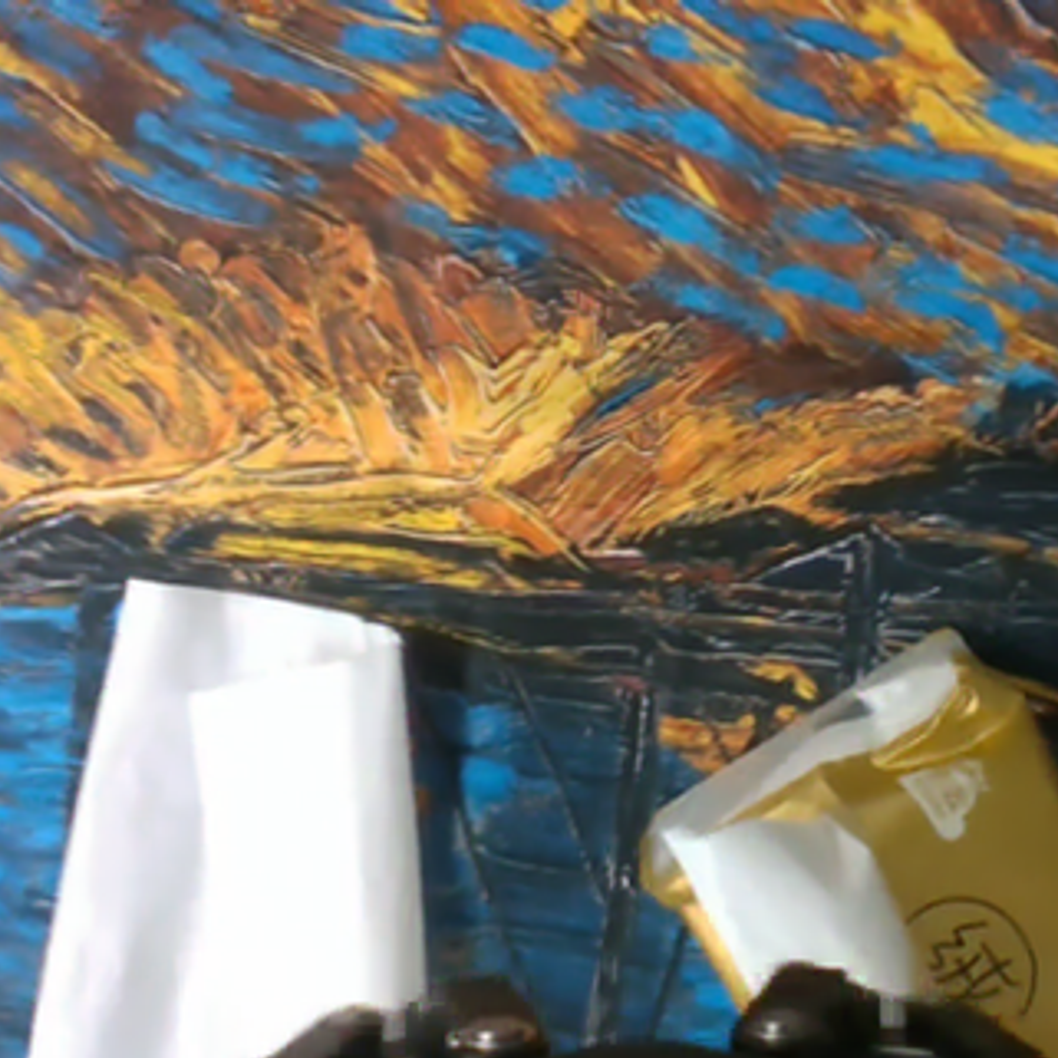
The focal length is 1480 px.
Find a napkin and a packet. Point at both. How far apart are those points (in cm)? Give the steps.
Napkin: pixel (235, 927), depth ≈ 37.5 cm
Packet: pixel (888, 852), depth ≈ 30.6 cm
Gap across the image ≈ 15.7 cm
Depth gap = 37.5 - 30.6 = 6.9 cm
Distance = sqrt(gap across the image^2 + depth gap^2) = sqrt(15.7^2 + 6.9^2) = 17.1 cm
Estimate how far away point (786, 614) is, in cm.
36.5
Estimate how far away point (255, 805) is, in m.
0.371
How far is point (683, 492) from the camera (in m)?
0.363
